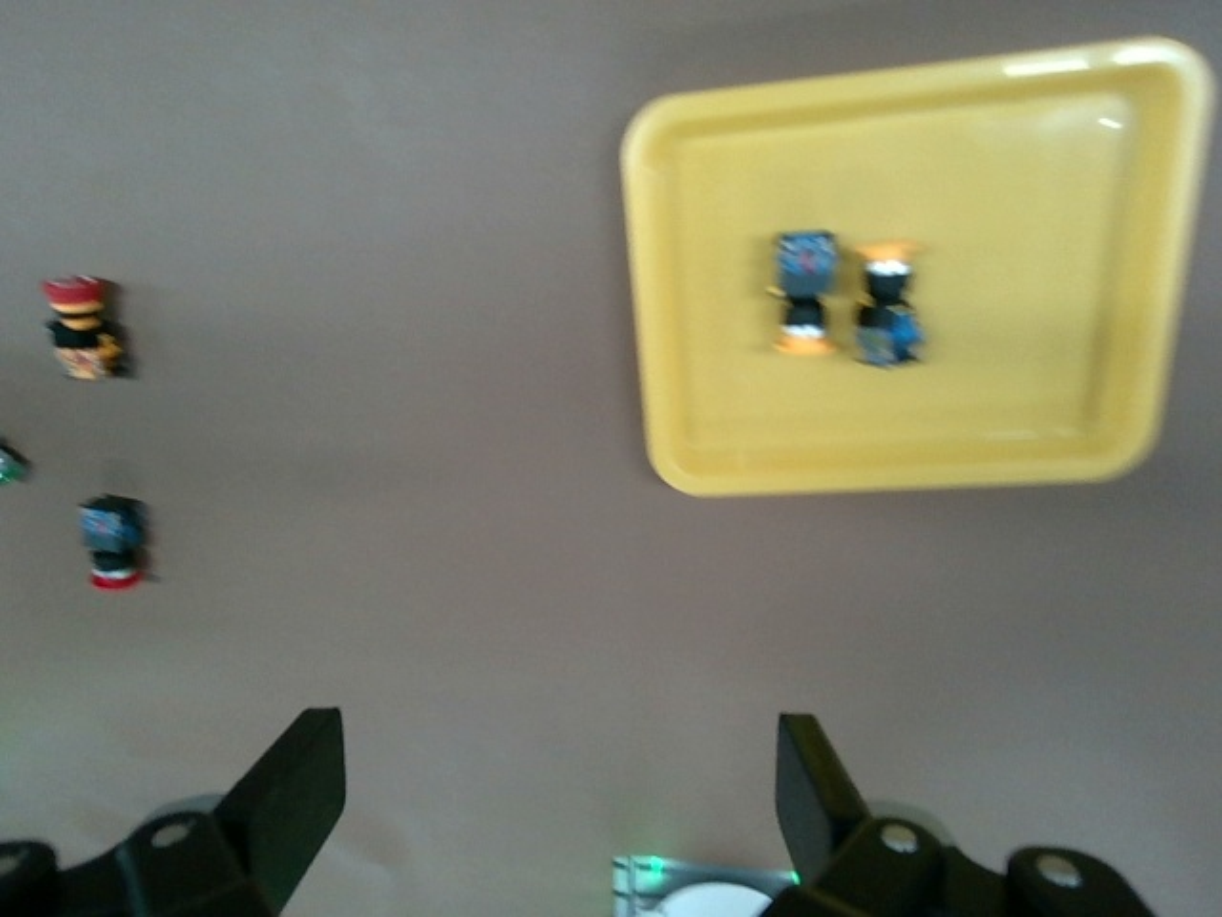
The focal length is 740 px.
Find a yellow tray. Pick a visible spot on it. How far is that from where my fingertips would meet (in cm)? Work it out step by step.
Where the fingertips would meet: at (567, 730), depth ~ 16.4 cm
Yellow tray: at (1041, 172), depth ~ 45.7 cm
Ahead = object depth - fingertip depth = 45.7 - 16.4 = 29.3 cm
Right of the fingertips ~ 27.7 cm
Down from the fingertips ~ -24.0 cm
Total distance = sqrt(ahead**2 + right**2 + down**2) = sqrt(29.3**2 + 27.7**2 + (-24.0)**2) = 46.9 cm
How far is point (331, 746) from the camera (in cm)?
14.4
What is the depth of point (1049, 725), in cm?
59.3
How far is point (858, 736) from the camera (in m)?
0.62
